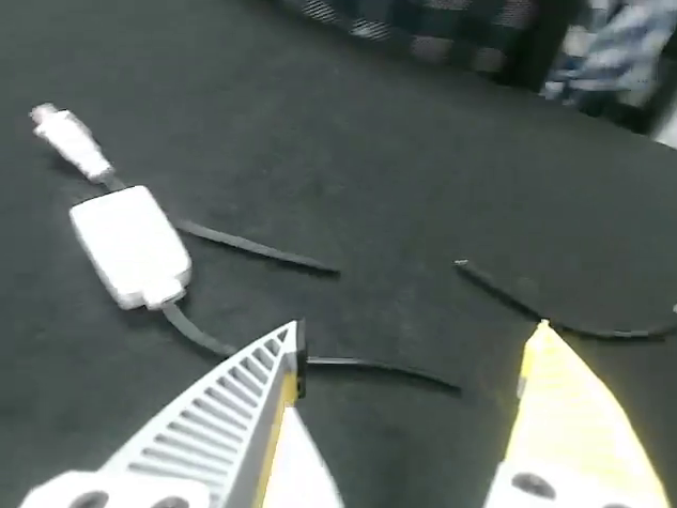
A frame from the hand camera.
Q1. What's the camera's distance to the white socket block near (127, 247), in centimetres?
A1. 19.6 centimetres

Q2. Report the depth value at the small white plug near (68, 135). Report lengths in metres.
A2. 0.235 metres

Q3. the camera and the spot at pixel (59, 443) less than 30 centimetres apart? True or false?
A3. true

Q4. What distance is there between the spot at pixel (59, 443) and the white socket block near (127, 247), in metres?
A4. 0.075 metres

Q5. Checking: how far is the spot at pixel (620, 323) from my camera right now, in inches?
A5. 9.3 inches

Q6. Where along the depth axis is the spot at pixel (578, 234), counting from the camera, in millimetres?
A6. 270 millimetres

